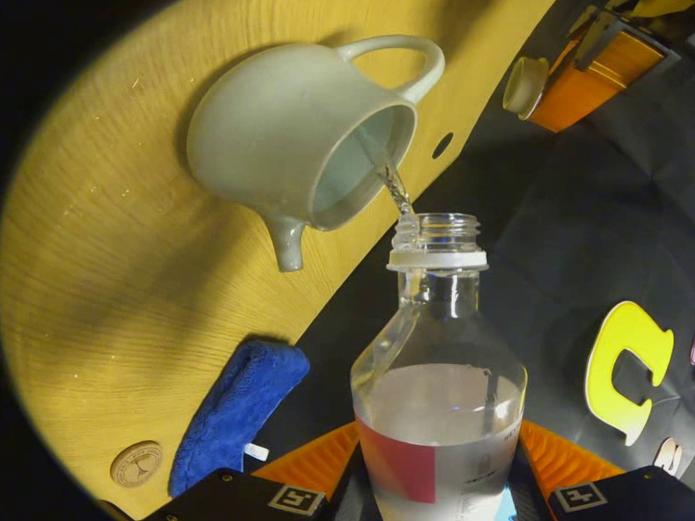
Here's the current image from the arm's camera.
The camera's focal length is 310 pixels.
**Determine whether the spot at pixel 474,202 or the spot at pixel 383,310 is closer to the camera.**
The spot at pixel 383,310.

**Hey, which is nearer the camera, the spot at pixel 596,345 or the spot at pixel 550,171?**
The spot at pixel 596,345.

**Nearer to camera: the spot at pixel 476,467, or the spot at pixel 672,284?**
The spot at pixel 476,467.

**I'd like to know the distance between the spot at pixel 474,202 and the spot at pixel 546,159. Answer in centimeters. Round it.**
About 20 cm.

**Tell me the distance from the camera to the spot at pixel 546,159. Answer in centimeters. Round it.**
About 48 cm.

